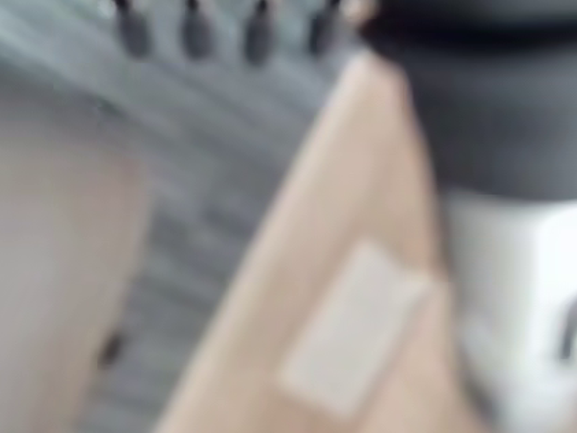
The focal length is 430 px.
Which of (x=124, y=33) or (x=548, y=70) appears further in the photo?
(x=124, y=33)

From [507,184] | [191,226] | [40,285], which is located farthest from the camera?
[191,226]

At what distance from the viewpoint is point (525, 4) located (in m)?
0.081

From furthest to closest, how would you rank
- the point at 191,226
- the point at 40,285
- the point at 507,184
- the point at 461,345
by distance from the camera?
the point at 191,226 → the point at 461,345 → the point at 507,184 → the point at 40,285

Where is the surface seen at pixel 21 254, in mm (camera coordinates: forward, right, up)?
(80, -53, -8)

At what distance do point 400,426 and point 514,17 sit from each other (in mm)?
666

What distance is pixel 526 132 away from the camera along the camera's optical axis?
10.1 centimetres

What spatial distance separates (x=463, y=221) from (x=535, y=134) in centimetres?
3.5

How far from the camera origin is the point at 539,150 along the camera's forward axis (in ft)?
0.342

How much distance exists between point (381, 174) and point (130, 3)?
52.6cm

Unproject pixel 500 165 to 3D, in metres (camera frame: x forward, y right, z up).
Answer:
(0.111, 0.051, 0.013)

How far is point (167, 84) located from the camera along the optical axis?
0.515 metres

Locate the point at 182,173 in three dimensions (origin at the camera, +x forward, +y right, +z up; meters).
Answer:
(0.545, -0.138, 0.057)

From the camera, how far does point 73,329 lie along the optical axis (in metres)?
0.093

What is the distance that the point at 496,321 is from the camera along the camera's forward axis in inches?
5.95

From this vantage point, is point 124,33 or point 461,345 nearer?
point 124,33

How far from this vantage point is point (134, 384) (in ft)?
1.875

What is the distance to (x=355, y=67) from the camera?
1.915 feet

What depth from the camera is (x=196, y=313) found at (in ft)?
1.931

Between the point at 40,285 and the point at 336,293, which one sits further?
the point at 336,293

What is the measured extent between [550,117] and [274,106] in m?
0.498

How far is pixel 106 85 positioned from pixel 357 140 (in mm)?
332

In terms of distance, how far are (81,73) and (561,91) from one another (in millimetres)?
505
